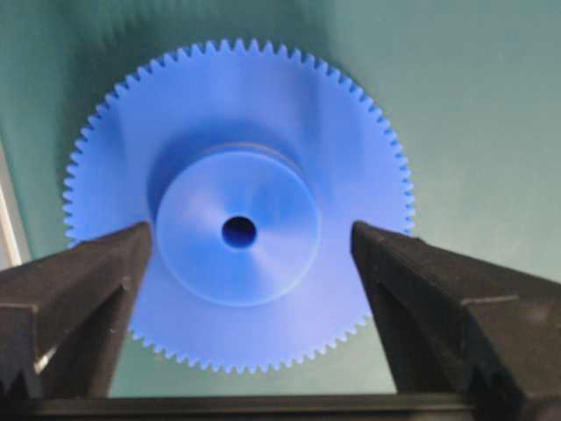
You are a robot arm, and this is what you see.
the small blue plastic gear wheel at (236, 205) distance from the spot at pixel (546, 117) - 12.3 cm.
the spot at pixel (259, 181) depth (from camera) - 19.0 cm.
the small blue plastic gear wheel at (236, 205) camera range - 19.2 cm.
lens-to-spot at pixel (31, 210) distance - 21.9 cm.
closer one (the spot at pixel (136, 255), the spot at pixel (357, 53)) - The spot at pixel (136, 255).
